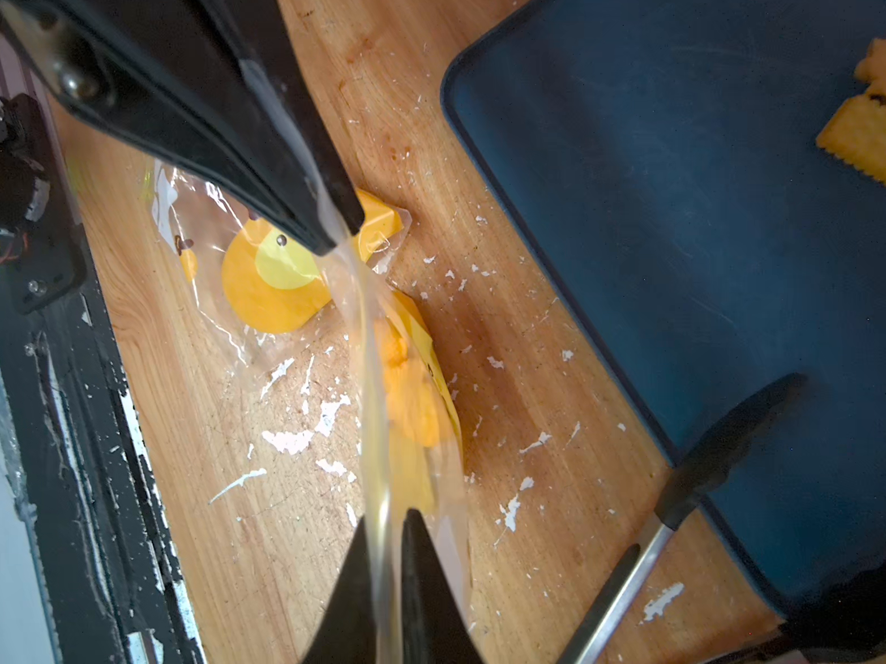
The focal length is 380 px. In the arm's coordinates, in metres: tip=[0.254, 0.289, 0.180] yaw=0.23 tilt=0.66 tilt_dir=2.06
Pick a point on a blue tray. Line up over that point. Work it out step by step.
Blue tray: pixel (638, 108)
Spot straight below the gripper: (440, 441)
Error right in the picture ≈ 0.134 m
Error up in the picture ≈ 0.204 m
Picture right, in the arm's axes = (cos(yaw), sin(yaw)) = (cos(0.23), sin(0.23)) = (0.974, 0.228)
Picture up, in the arm's axes = (-sin(yaw), cos(yaw)) = (-0.228, 0.974)
Move = error right × picture right + error up × picture up = 0.134 × (0.974, 0.228) + 0.204 × (-0.228, 0.974) = (0.084, 0.229) m
Target = tip + move = (0.254, 0.289) + (0.084, 0.229) = (0.338, 0.518) m
Length of the move = √(0.084² + 0.229²) = 0.244 m
Already lined up (within 0.02 m)? 0.244 ≥ 0.02, so no
